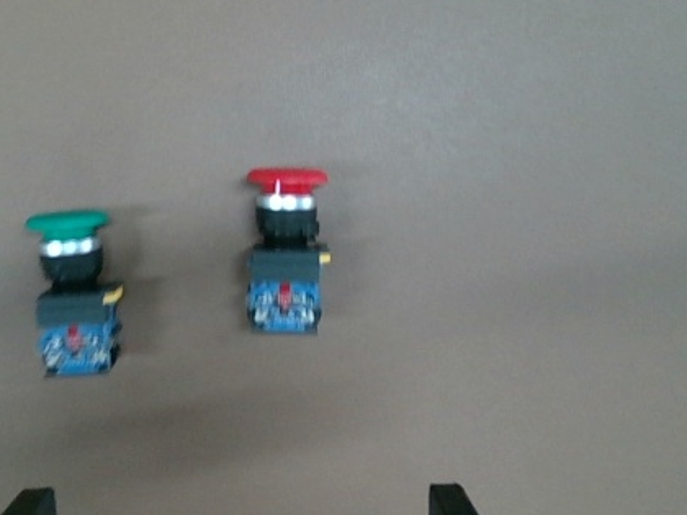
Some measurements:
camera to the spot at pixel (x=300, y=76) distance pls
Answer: 31.6 cm or so.
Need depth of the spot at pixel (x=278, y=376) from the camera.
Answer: I'd estimate 33.5 cm.
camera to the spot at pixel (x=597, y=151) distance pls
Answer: Estimated at 33.6 cm.
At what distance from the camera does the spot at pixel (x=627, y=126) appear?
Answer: Somewhere near 33.6 cm.
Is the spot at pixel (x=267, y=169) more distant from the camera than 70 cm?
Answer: no
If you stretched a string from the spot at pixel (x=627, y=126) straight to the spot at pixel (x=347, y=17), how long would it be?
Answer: Just about 15.3 cm.
